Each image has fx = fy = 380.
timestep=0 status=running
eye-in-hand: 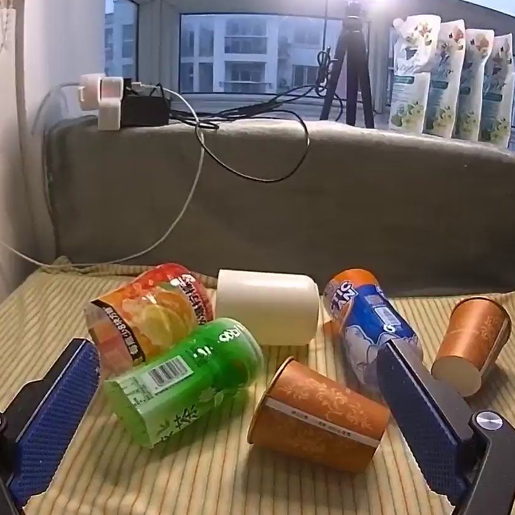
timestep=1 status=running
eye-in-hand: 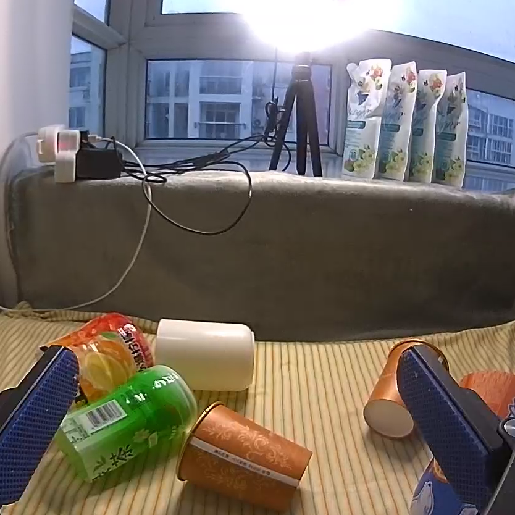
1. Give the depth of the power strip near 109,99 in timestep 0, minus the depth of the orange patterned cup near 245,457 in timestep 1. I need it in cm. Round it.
23 cm
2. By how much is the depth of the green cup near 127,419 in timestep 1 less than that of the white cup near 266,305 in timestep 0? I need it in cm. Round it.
8 cm
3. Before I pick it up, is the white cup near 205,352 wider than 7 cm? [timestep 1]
yep
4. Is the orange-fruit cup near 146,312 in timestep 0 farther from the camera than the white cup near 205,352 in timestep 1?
nope
